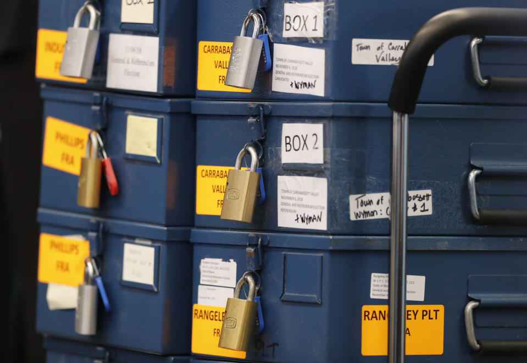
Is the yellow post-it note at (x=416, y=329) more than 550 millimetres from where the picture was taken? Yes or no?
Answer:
Yes.
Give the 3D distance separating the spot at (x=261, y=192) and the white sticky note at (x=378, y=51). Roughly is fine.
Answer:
About 213 millimetres.
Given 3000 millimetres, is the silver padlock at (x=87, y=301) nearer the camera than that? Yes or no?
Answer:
Yes.
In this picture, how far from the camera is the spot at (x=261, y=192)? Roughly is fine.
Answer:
About 1195 millimetres.
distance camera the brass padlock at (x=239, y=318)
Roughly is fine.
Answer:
About 1165 millimetres.
